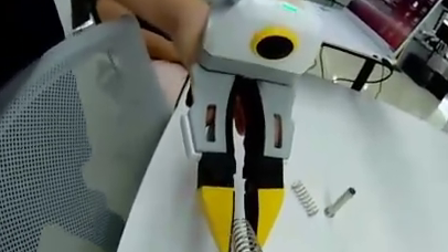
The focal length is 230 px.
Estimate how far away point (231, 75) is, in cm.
16.3
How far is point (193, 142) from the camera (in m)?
0.154
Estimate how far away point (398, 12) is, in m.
0.374
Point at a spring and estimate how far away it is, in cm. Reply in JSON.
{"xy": [302, 193], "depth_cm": 30.8}
